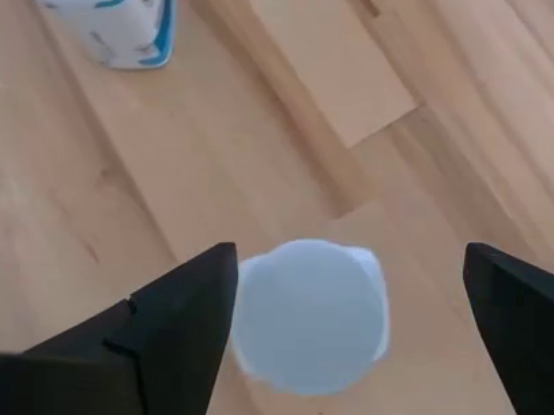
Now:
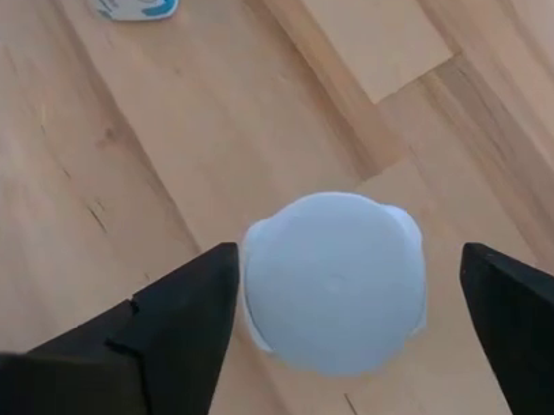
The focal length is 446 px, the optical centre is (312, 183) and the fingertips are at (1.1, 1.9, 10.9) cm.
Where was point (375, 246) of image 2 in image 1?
[343, 288]
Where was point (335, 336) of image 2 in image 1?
[308, 363]
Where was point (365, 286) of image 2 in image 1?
[334, 322]
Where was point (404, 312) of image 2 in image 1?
[366, 344]
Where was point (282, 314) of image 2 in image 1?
[265, 344]
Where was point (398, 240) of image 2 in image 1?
[361, 283]
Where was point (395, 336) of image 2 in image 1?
[357, 363]
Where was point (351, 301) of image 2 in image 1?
[322, 334]
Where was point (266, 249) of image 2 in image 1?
[252, 283]
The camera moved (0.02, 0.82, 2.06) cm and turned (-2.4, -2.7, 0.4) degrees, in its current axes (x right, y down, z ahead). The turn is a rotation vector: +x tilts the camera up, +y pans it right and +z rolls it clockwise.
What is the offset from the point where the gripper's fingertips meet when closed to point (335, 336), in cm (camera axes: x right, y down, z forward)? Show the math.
Match in image 1: (308, 363)
Lens distortion: small
Without the rotation = (308, 363) rotated by (2.4, 2.7, -0.4) degrees = (330, 342)
Disparity in y = 342 - 336 = 6 px, too small to triangulate
Depth: about 9.4 cm
Right of the camera = (x - centre x) * depth / focal length = (335 - 312) * 9.4 / 446 = 0.5 cm
Down from the camera = (y - centre y) * depth / focal length = (336 - 183) * 9.4 / 446 = 3.2 cm
From the fingertips = (right, down, depth) - fingertips = (0.5, 3.2, 9.4) - (1.1, 1.9, 10.9) = (-0.6, 1.3, -1.5) cm
Would closing now pinch that exact spot? yes
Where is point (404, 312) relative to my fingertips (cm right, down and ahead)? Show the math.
Match in image 1: (366, 344)
Lens distortion: small
Without the rotation = (366, 344) rotated by (2.4, 2.7, -0.4) degrees = (388, 324)
Disparity in x = 388 - 404 = -16 px
Pixels from centre = 388 - 312 = 76 px
Depth = (focal length * move right - pixels from centre * move ahead) / disparity = (446 * 0.02 - 76 * 2.06) / (-16) = (8.92 - 156.56) / (-16) = -147.64 / (-16) = 9.2 cm
Right of the camera = (x - centre x) * depth / focal length = (404 - 312) * 9.2 / 446 = 1.9 cm
Down from the camera = (y - centre y) * depth / focal length = (312 - 183) * 9.2 / 446 = 2.7 cm
From the fingertips = (right, down, depth) - fingertips = (1.9, 2.7, 9.2) - (1.1, 1.9, 10.9) = (0.8, 0.8, -1.7) cm
Would closing now pinch that exact spot? yes
